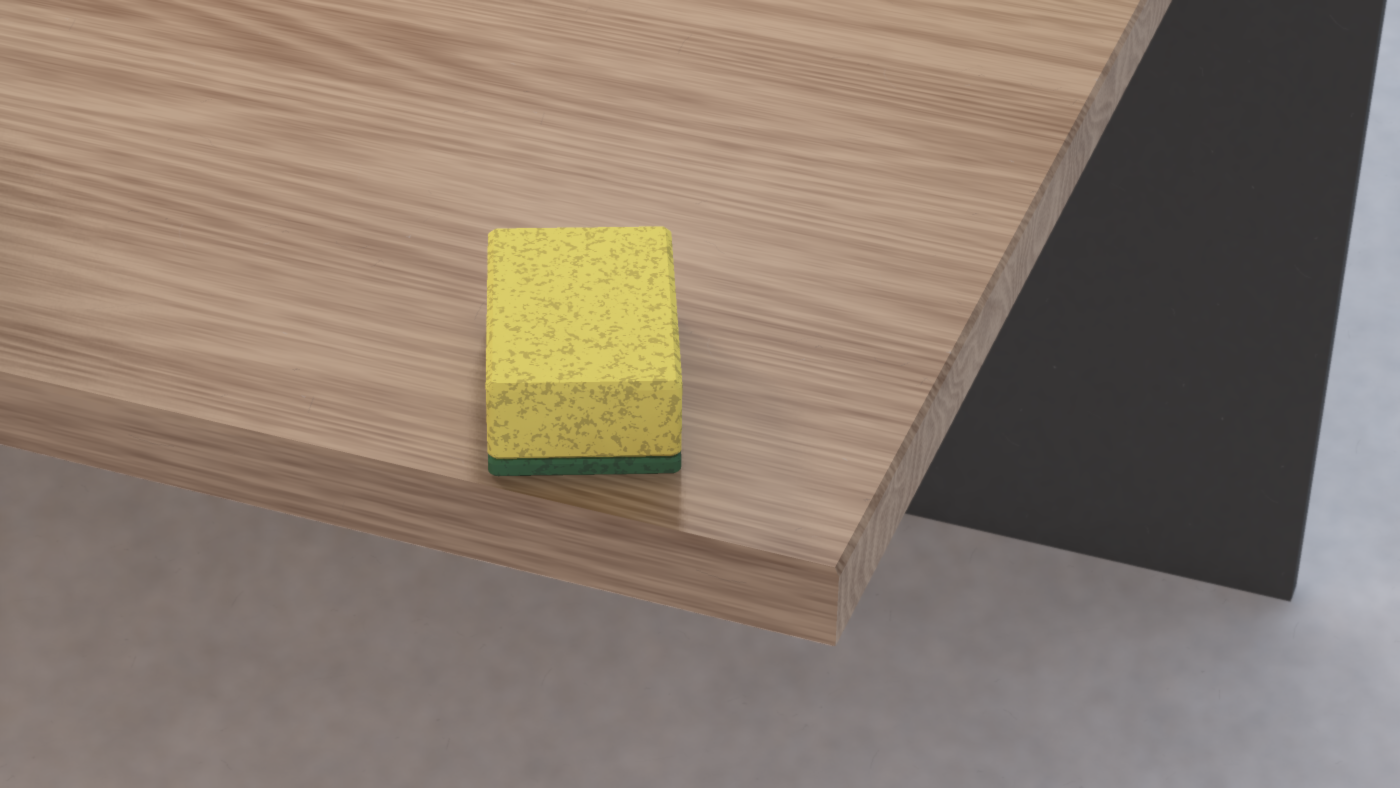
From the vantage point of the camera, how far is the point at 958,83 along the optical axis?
118.9 centimetres

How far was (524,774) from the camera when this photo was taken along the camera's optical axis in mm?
2132

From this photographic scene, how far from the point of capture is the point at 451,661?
2.226m

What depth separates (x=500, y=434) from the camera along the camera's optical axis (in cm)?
97.5

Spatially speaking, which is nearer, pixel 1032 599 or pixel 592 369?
pixel 592 369

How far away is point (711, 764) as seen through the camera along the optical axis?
2.142 m

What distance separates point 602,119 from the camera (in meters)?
1.163

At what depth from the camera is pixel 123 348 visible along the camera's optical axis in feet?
3.410

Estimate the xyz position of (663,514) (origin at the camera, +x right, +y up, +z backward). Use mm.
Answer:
(-11, -36, -971)

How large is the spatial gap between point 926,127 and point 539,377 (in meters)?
0.249

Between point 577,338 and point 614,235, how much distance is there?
60 millimetres

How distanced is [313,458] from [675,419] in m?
0.115

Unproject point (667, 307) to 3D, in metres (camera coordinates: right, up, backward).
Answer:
(-0.010, 0.027, -1.002)

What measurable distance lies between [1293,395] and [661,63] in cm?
109.2

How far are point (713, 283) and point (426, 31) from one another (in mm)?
203

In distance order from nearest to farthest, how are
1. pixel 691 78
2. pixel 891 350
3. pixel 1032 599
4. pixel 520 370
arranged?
pixel 520 370, pixel 891 350, pixel 691 78, pixel 1032 599

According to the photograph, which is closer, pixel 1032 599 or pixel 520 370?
pixel 520 370

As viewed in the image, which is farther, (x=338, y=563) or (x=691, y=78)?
(x=338, y=563)

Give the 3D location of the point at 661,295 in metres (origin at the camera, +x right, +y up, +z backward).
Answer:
(-0.012, 0.031, -1.007)

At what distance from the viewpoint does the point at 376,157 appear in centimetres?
113.9

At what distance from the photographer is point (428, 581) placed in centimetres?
229.8

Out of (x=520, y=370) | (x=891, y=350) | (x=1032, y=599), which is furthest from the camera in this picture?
(x=1032, y=599)

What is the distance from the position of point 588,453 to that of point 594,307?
1.94 inches
